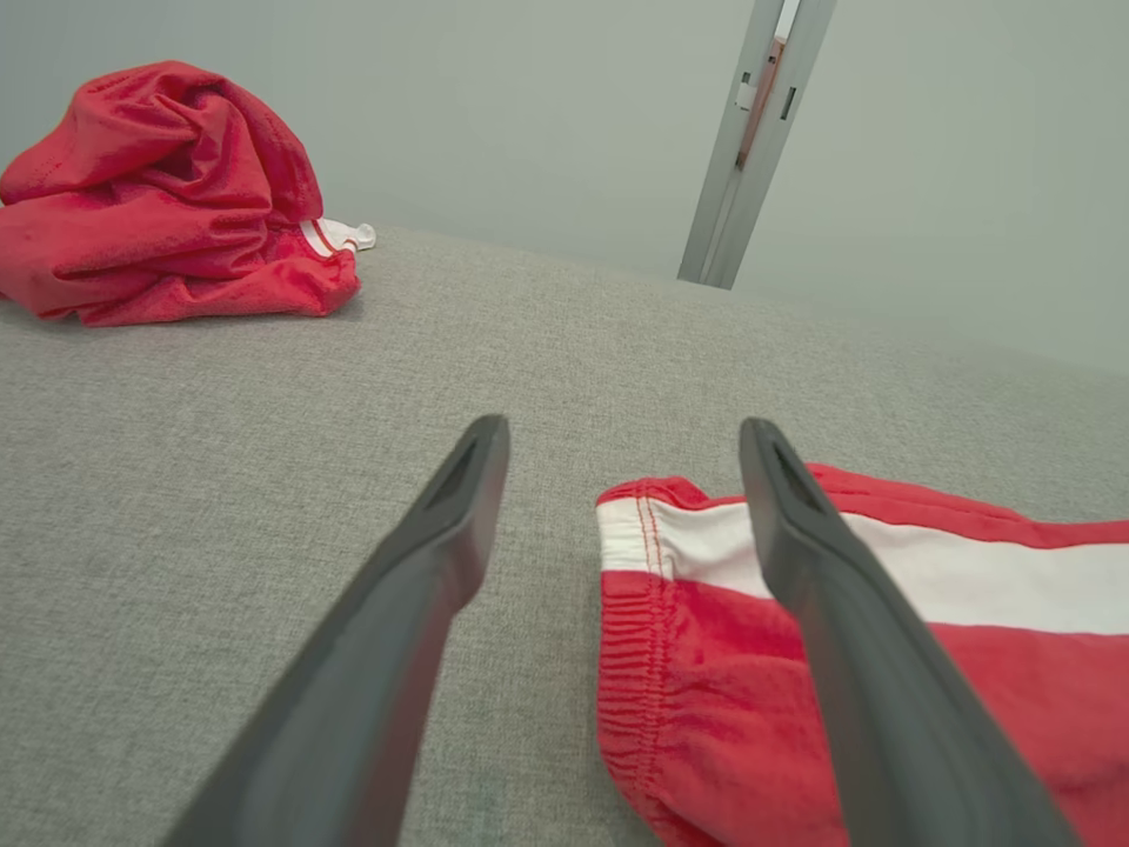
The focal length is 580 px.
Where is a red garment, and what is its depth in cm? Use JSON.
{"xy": [153, 227], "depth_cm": 26.6}
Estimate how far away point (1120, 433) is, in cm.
39.6
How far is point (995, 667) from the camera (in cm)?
16.0
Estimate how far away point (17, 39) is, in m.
0.612
